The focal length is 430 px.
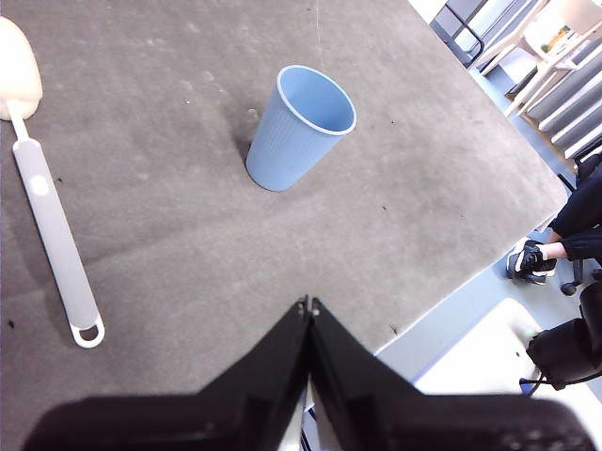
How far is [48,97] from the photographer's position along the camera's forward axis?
377 millimetres

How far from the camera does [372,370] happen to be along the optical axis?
0.087m

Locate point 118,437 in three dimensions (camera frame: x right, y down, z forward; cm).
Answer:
(-2.3, 2.6, 5.2)

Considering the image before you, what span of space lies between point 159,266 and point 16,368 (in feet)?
0.379

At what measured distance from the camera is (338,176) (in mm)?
522

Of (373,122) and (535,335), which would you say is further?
(373,122)

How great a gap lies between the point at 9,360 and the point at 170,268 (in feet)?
0.399

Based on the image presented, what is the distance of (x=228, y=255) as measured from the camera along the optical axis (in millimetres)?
383

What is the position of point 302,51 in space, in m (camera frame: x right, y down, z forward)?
(-0.008, -0.258, 0.631)

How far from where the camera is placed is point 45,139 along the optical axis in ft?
1.165

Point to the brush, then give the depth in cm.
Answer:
(47, 215), 30.5 cm

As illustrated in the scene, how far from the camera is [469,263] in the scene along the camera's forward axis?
562mm

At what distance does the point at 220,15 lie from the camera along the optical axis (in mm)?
574

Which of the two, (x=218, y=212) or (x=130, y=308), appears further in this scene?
(x=218, y=212)

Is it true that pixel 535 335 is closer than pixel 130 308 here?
No

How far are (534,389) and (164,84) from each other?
0.543 m

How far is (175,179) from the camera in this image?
15.68 inches

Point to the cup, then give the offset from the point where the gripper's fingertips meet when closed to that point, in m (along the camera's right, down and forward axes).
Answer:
(298, 128), offset (-0.008, -0.112, 0.236)

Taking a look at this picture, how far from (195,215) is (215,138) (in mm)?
106
